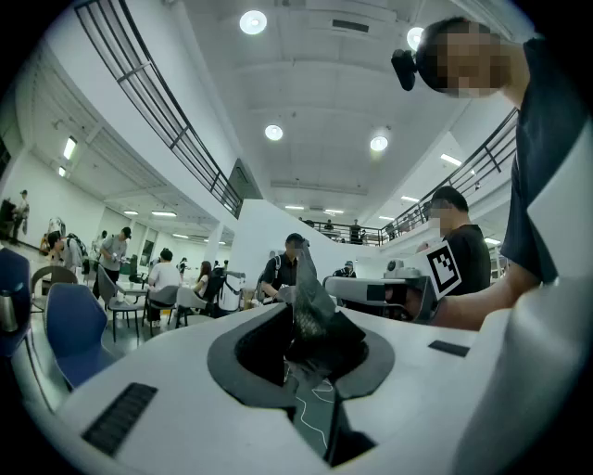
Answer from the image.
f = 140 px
Question: The spot at pixel (423, 186) — depth? Tell me briefly.
Answer: Somewhere near 17.4 ft.

Question: Okay, how far behind the spot at pixel (283, 250) does the spot at pixel (321, 218) sit? Tell me briefly.
Answer: About 16.6 ft.

Question: Say how far the spot at pixel (283, 250) is from the spot at pixel (234, 160). Answer in a sentence.
Answer: My estimate is 12.3 ft.

Question: For this image, determine the depth of the spot at pixel (234, 160). Tell me briefly.
Answer: Close to 15.2 ft.

